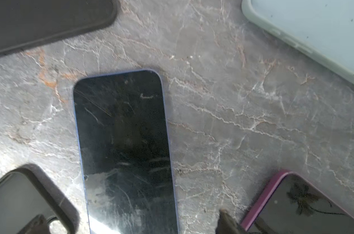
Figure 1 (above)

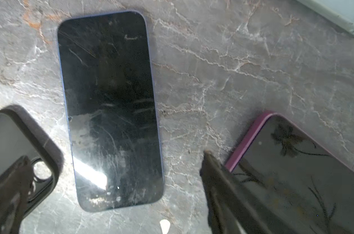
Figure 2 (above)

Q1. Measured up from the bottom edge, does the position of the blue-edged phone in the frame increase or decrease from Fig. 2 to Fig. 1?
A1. decrease

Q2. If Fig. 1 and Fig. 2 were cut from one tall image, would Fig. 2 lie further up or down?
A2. down

